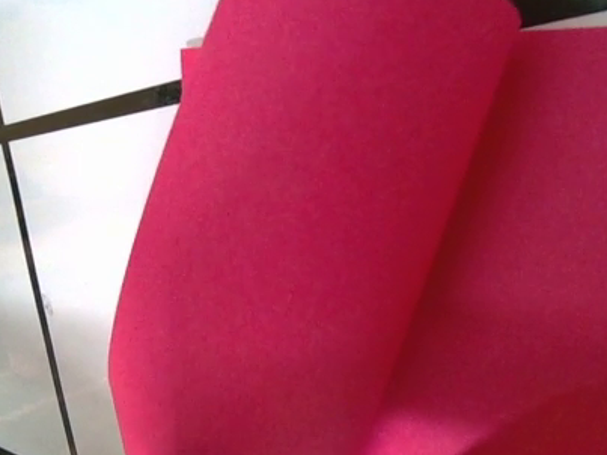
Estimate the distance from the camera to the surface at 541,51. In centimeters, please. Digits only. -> 7.1
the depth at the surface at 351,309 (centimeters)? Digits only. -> 8.3
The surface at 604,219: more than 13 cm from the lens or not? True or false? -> false
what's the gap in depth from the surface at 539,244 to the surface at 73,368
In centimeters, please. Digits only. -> 7.8
